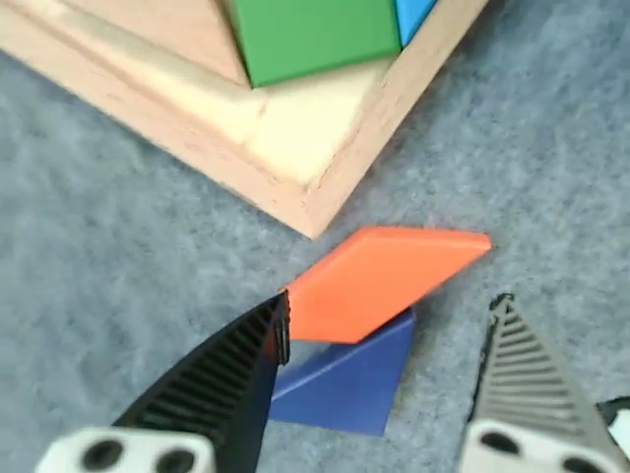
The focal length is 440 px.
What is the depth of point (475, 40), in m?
0.111
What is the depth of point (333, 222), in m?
0.135
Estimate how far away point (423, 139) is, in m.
0.123
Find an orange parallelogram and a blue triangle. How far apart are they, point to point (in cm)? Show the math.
Orange parallelogram: at (384, 268), depth ≈ 12.8 cm
Blue triangle: at (345, 389), depth ≈ 14.5 cm
Offset across the image ≈ 4.2 cm
Depth offset = 14.5 - 12.8 = 1.7 cm
Total distance = sqrt(offset across the image^2 + depth offset^2) = sqrt(4.2^2 + 1.7^2) = 4.5 cm
